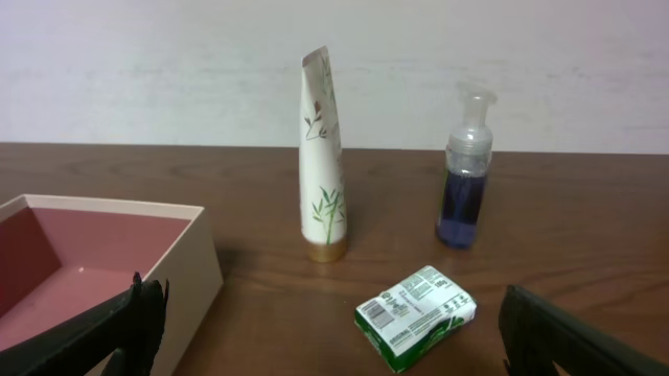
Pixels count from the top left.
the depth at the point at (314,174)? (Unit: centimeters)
31.1 centimeters

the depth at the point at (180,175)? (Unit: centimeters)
54.8 centimeters

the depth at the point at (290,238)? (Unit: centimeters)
40.2 centimeters

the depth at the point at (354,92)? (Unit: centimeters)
57.8 centimeters

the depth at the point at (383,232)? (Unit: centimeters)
40.8 centimeters

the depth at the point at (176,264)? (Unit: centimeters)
25.5 centimeters

